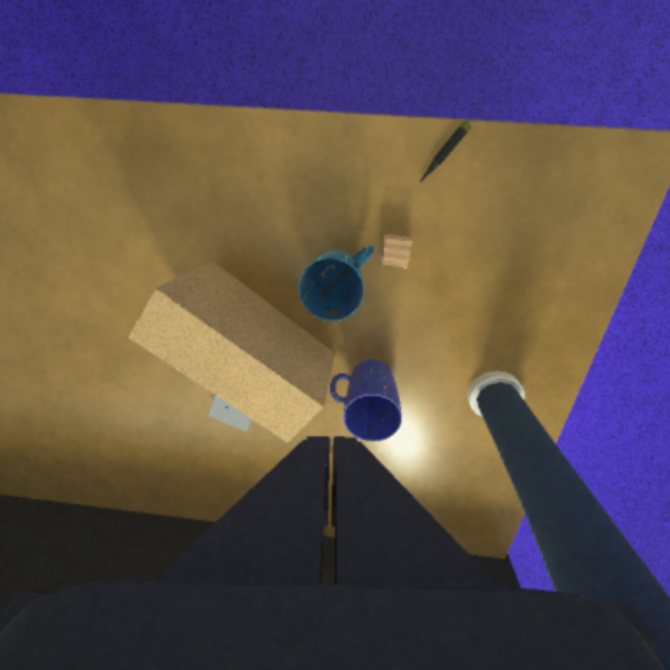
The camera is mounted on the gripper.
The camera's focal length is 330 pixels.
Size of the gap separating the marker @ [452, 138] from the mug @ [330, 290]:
10.8 centimeters
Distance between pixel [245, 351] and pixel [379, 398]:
28.3 centimeters
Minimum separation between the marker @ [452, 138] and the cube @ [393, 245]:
7.5 centimeters
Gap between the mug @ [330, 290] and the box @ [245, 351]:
7.0 centimeters
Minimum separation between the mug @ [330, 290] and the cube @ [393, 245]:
1.6 centimeters
